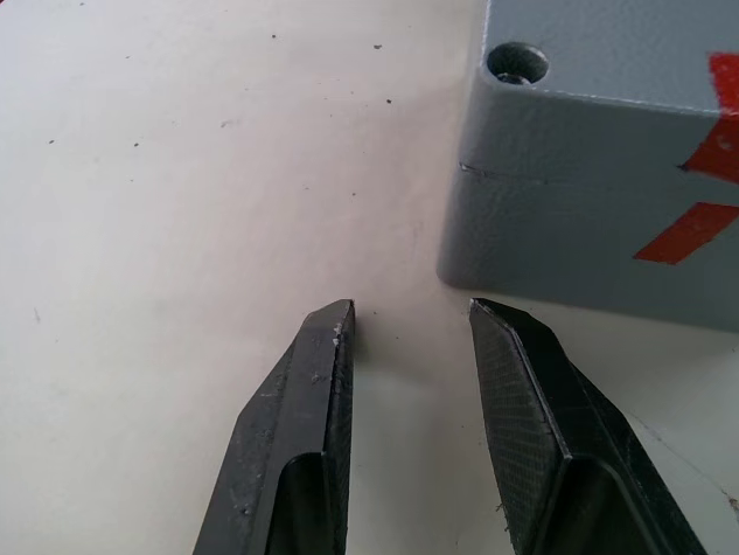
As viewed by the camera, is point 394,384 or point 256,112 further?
point 256,112

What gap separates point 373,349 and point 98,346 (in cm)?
6.2

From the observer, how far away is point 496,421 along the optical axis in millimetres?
80

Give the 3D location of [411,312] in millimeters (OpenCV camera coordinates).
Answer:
(9, 8, 103)

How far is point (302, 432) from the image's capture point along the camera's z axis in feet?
0.201

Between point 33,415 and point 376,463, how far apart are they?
0.075 m

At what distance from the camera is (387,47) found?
14.0cm

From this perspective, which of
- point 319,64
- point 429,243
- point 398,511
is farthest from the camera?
point 319,64

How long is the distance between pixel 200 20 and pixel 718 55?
0.480ft

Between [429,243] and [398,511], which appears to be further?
[429,243]

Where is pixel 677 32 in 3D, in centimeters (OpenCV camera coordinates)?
(4.0, -3.2, 6.0)

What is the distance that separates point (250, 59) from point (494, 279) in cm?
10.2

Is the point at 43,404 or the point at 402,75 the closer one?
the point at 43,404

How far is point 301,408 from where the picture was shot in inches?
2.55

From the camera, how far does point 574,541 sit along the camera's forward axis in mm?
61

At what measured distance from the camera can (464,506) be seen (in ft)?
0.283

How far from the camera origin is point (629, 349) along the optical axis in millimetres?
98

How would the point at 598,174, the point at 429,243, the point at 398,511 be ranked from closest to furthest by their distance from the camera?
1. the point at 598,174
2. the point at 398,511
3. the point at 429,243

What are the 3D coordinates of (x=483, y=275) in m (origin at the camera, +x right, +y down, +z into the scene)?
(0.024, -0.001, 0.096)

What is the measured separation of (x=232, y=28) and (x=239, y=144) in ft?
0.159

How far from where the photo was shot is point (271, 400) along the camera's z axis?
0.068 m

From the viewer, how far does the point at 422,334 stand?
10.1cm
